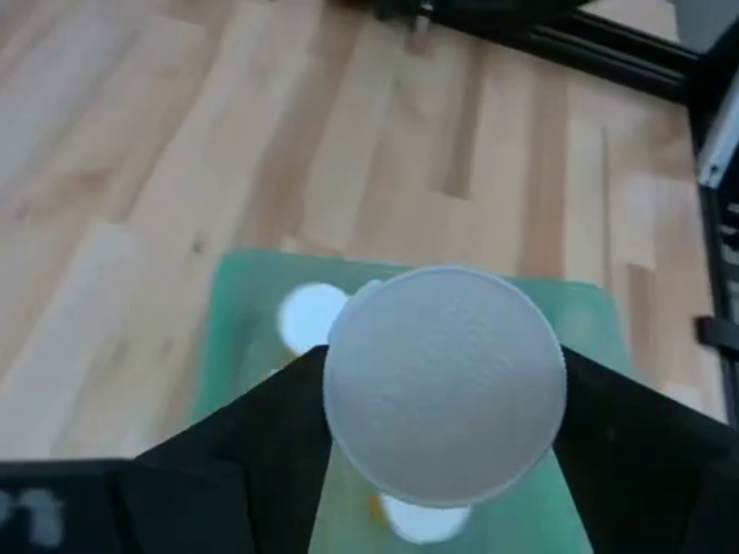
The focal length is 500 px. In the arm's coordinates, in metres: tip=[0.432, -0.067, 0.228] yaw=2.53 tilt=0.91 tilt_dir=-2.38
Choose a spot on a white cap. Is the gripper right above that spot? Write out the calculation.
White cap: at (444, 387)
Going straight down, the gripper lands at: (444, 369)
Offset right in the image ≈ -0.006 m
Offset up in the image ≈ -0.009 m
Image right, in the arm's axes = (cos(yaw), sin(yaw)) = (cos(2.53), sin(2.53)) = (-0.819, 0.574)
Image up, in the arm's axes = (-sin(yaw), cos(yaw)) = (-0.574, -0.819)
Move = offset right × image right + offset up × image up = -0.006 × (-0.819, 0.574) + (-0.009) × (-0.574, -0.819) = (0.010, 0.004) m
New position = tip + move = (0.432, -0.067) + (0.010, 0.004) = (0.442, -0.063) m
Distance to move = √(0.010² + 0.004²) = 0.011 m
Lined up (within 0.02 m)? 0.011 < 0.02, so yes
